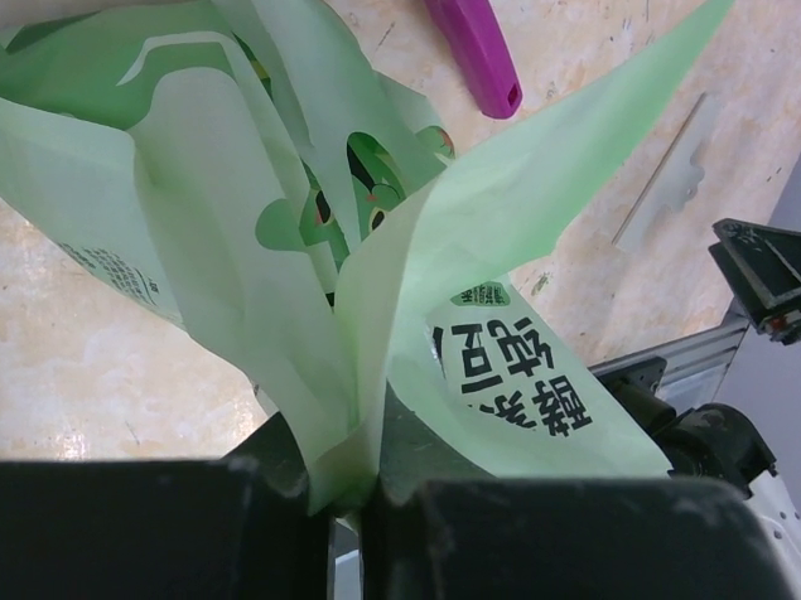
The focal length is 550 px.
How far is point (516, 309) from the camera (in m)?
0.228
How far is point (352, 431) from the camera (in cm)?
9.2
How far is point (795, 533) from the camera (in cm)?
47.0
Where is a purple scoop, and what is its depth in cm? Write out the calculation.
Location: (478, 51)
Edges: (457, 60), (502, 38)
Apparent size = √((502 - 457)² + (60 - 38)²) = 50 px
Physical size ≈ 2.6 cm
Depth = focal length × physical size / apparent size = 550 × 2.6 / 50 = 28.6 cm
